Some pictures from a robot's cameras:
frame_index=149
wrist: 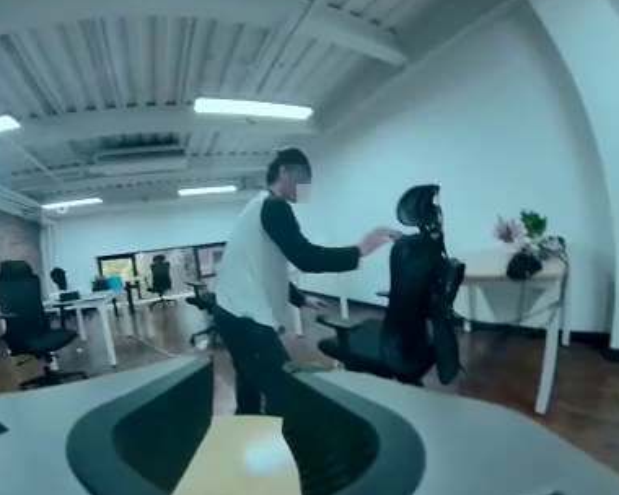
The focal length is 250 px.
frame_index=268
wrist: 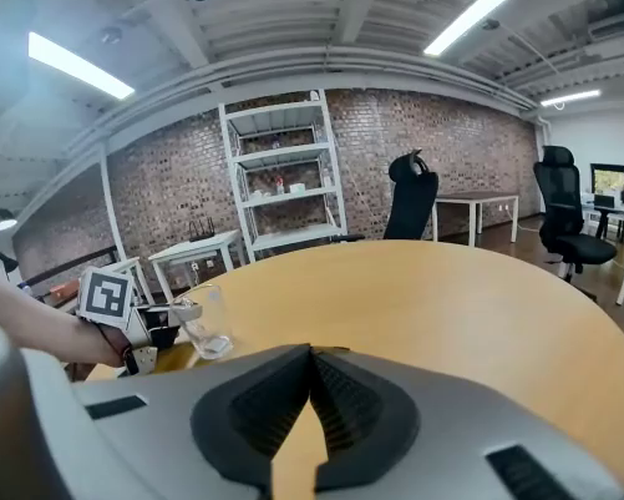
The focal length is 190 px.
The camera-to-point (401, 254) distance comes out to 0.53 m.
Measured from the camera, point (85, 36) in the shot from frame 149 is 1.03 m away.
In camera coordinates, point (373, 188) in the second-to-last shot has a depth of 3.05 m.
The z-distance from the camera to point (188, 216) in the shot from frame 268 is 2.21 m.
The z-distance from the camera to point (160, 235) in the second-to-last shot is 4.44 m.
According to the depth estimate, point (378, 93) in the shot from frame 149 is 2.61 m from the camera.
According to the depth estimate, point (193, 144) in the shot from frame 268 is 1.99 m from the camera.
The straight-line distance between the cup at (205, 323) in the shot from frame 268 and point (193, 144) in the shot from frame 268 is 2.65 m.
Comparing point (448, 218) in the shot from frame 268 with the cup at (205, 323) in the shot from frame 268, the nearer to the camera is the cup at (205, 323) in the shot from frame 268.
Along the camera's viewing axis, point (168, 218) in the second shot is 2.18 m out.
